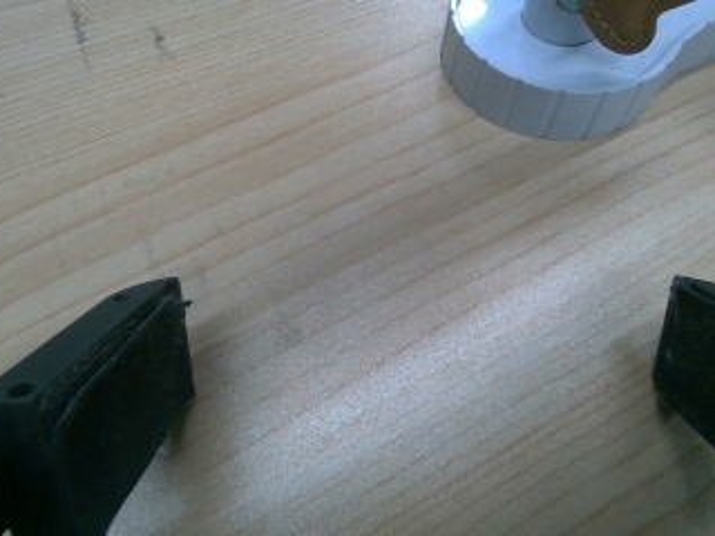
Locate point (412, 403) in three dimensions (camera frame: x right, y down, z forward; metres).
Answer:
(0.011, 0.026, 0.094)

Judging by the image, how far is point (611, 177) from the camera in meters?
0.116

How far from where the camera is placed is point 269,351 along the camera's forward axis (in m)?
0.100

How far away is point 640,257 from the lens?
0.349 feet

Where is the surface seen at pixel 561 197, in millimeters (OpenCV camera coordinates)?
(49, -17, 114)

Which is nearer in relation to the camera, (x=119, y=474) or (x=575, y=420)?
(x=119, y=474)

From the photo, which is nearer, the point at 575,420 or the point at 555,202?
the point at 575,420

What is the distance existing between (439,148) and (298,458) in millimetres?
80

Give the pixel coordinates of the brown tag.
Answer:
(626, 18)

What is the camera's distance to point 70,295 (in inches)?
4.20

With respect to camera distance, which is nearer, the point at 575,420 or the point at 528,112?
the point at 575,420

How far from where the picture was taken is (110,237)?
113 millimetres

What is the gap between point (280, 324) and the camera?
0.335 feet

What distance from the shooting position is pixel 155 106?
5.19 inches

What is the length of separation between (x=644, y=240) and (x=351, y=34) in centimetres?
9.8

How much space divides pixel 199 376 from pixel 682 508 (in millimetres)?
93

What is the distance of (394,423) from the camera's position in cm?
9.2

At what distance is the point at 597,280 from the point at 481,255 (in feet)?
0.084
